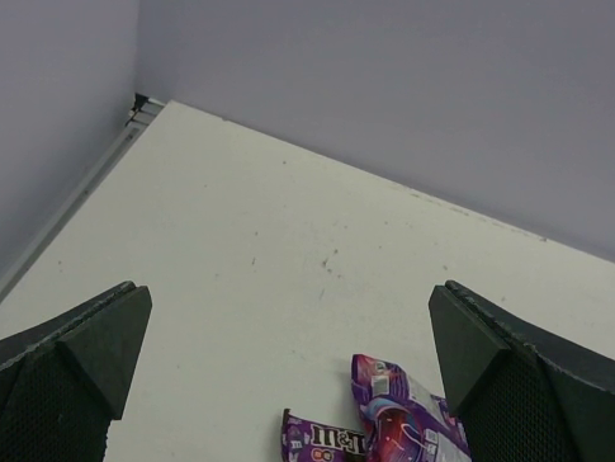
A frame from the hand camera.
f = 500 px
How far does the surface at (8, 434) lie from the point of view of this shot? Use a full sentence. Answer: The estimated depth of the surface at (8, 434) from the camera is 8.1 cm.
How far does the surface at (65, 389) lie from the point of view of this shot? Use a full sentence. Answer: The estimated depth of the surface at (65, 389) from the camera is 10.0 cm.
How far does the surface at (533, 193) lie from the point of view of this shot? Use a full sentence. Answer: The estimated depth of the surface at (533, 193) from the camera is 80.2 cm.
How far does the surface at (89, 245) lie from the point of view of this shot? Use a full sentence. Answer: The estimated depth of the surface at (89, 245) from the camera is 55.1 cm.
